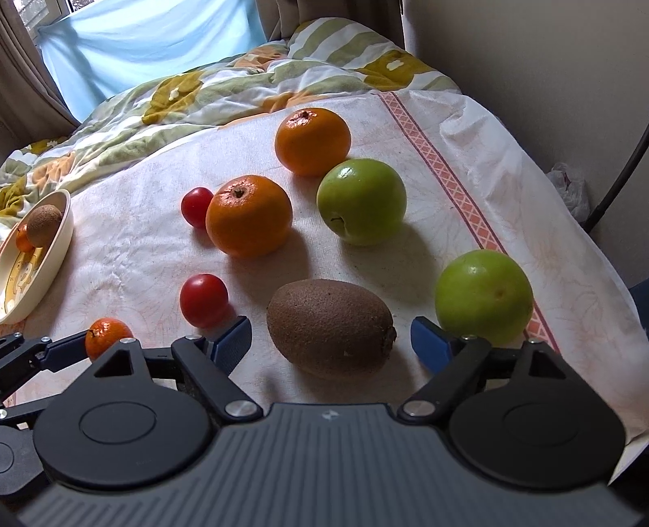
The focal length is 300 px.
(1) Need to know how much deeper pixel (383, 145) is than pixel (293, 309). (in cm) Digits only.
Solution: 13.5
(2) Depth to the kiwi located at (331, 326), please. (in cm) Digits only.
Solution: 11.6
(3) Pixel (280, 275) closer than pixel (282, 39)? Reply YES or NO.
Solution: YES
(4) does pixel (565, 145) exceed 23 centimeters in distance from the camera
Reply YES or NO.
Solution: YES
(5) Say how far the kiwi located at (331, 326) is from pixel (110, 125). (in cm) Digits only.
Solution: 121.8
